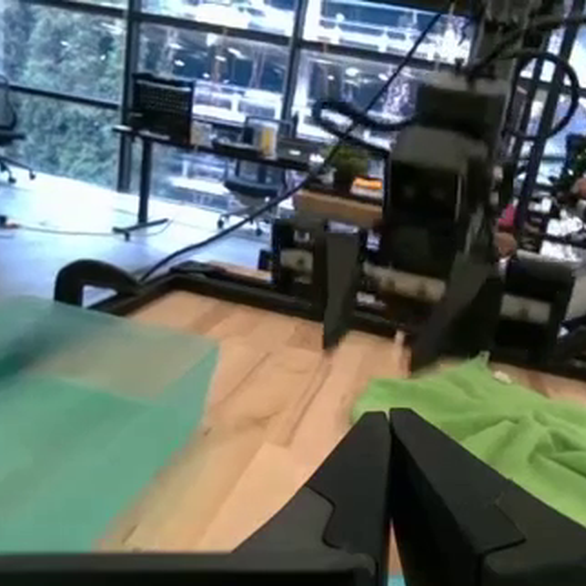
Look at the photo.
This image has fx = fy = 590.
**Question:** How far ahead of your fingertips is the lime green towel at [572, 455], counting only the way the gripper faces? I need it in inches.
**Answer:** 12.1 inches

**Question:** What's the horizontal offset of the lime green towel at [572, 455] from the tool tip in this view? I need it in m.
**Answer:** right 0.181 meters

